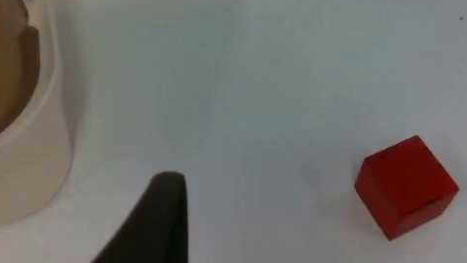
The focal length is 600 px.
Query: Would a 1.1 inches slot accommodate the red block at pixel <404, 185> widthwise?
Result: no
